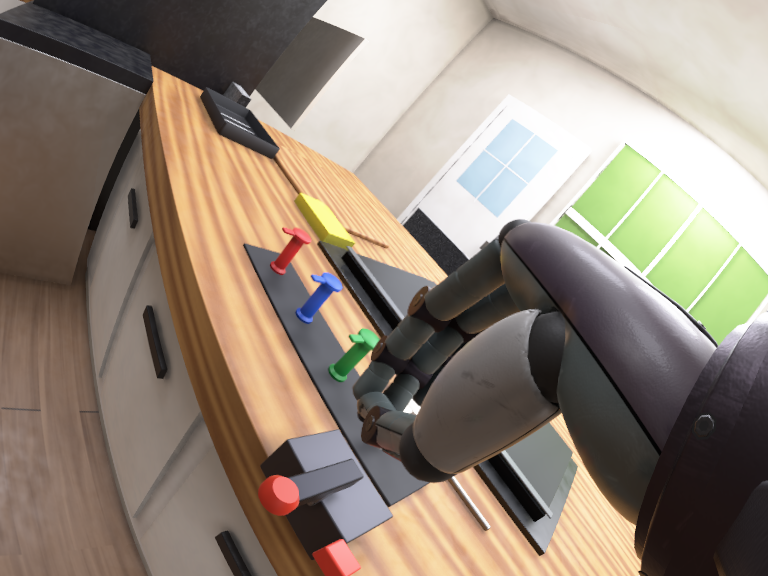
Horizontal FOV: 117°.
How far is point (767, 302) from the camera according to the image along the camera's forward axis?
59.61 inches

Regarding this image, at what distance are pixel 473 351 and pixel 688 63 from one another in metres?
2.63

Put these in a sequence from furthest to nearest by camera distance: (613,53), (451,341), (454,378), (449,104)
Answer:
(449,104) > (613,53) > (451,341) > (454,378)

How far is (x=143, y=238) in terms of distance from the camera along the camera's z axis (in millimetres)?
772

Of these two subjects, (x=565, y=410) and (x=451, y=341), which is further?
(x=451, y=341)

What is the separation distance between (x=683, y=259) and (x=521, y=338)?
8.468 ft

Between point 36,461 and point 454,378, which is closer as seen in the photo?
point 454,378

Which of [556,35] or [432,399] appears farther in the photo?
[556,35]

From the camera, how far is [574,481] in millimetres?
818

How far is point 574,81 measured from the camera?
2467 mm

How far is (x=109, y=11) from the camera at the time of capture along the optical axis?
2.824ft

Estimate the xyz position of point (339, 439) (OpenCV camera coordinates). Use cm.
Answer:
(-4.3, 14.7, 34.4)

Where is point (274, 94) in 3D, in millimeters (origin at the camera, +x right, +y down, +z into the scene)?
(-640, -1131, 1935)

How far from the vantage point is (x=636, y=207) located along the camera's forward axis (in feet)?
6.79

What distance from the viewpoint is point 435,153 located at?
313.2 centimetres

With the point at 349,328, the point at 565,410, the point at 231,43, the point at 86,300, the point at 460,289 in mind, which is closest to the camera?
the point at 565,410

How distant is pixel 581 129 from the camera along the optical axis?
2.41 m

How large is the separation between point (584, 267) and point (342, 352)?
20.16 inches

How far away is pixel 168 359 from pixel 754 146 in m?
3.01

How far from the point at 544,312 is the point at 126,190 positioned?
49.89 inches

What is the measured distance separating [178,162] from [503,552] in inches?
35.45

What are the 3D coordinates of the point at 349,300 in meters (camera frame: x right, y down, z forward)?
(-0.069, 0.025, 0.744)

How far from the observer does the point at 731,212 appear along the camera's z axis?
171.9 cm
